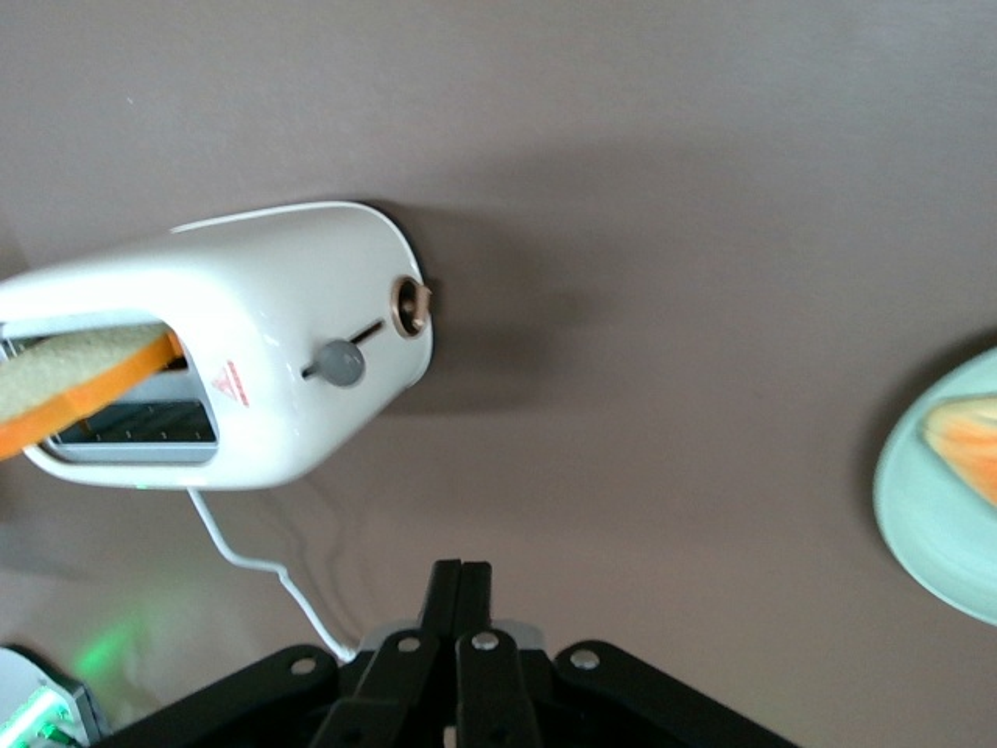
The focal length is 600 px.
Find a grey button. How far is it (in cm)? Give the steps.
Pixel: (340, 365)
Opposite edges: (323, 347), (359, 377)
Span in pixels = √((359 - 323)² + (377 - 347)²) = 47 px
True span ≈ 2.2 cm
Distance from the camera = focal length × true span / span in pixels = 600 × 2.2 / 47 = 28.1 cm
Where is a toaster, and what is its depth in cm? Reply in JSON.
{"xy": [265, 328], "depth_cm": 27.3}
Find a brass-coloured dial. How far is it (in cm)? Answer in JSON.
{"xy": [410, 306], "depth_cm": 37.3}
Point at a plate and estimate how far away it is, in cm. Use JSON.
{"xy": [935, 522], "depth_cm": 35.8}
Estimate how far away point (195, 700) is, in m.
0.093
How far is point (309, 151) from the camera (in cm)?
39.7
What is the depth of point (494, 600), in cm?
51.0
